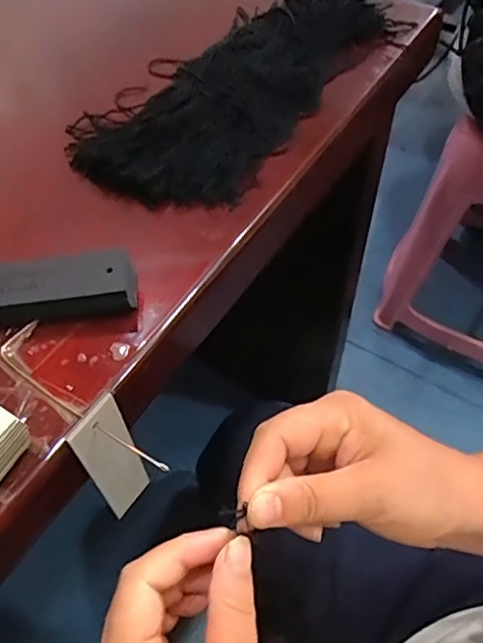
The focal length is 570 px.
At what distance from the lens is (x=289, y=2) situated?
46.7 cm

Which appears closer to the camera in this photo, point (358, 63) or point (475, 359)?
point (358, 63)

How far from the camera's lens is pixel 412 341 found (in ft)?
3.792

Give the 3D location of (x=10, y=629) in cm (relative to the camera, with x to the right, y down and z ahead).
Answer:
(-35.8, 47.6, 84.6)

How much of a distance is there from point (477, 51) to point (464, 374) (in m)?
0.630

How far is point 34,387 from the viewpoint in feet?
0.989

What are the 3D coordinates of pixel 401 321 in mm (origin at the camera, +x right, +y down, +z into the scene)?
(309, 2, 1115)

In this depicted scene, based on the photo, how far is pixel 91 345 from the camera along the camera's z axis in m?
0.317

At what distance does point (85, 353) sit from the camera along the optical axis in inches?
12.35

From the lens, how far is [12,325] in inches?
12.90

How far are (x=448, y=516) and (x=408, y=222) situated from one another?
1.193 m

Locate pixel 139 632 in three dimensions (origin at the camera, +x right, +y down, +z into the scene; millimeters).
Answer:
(-39, 118, 210)

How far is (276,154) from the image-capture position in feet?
1.337

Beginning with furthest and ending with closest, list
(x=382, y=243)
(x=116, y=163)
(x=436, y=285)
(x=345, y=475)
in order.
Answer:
(x=382, y=243)
(x=436, y=285)
(x=116, y=163)
(x=345, y=475)

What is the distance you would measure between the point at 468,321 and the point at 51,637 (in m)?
0.981

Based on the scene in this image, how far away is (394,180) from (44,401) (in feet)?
3.993

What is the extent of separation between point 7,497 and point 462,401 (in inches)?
38.46

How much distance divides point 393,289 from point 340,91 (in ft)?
2.301

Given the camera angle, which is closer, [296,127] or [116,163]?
[116,163]

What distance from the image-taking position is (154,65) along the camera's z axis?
470mm

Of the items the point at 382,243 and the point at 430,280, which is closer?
the point at 430,280

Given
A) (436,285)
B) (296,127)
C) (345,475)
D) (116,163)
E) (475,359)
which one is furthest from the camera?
(436,285)

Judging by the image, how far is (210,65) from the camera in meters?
0.428
